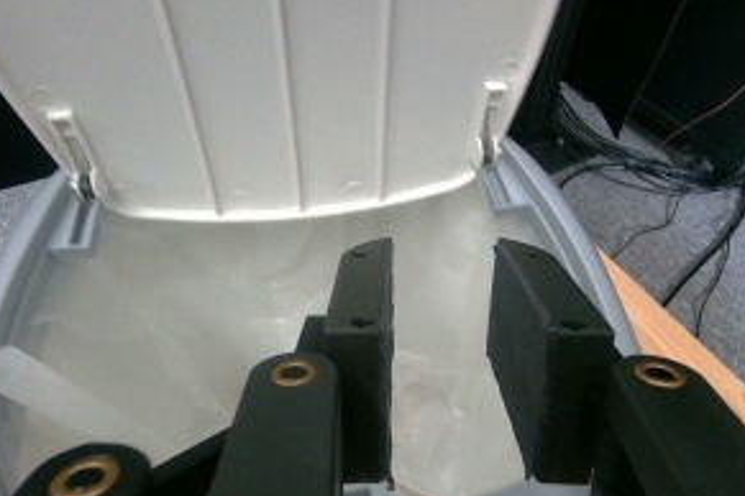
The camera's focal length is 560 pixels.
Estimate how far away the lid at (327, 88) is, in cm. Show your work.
Real span ≈ 16.5 cm
Edges: (1, 88), (523, 88)
Span in the image = 523 - 1 = 522 px
Distance from the camera = focal length * real span / span in the image = 560 * 16.5 / 522 = 17.7 cm
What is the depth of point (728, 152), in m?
1.424
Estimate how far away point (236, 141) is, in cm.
19.6
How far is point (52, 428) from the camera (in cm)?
16.4
